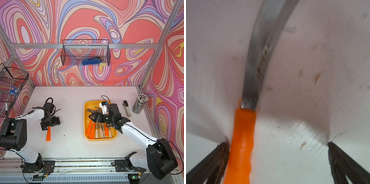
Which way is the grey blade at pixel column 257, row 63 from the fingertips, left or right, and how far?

1.2 centimeters left

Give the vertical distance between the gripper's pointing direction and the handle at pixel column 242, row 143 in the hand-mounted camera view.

1.2 centimeters up

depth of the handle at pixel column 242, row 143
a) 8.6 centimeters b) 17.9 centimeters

a

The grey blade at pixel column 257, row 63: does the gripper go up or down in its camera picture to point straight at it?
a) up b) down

a

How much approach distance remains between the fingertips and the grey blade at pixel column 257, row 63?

0.7 centimeters

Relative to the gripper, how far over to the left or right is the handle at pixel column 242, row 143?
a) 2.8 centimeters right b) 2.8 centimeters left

b

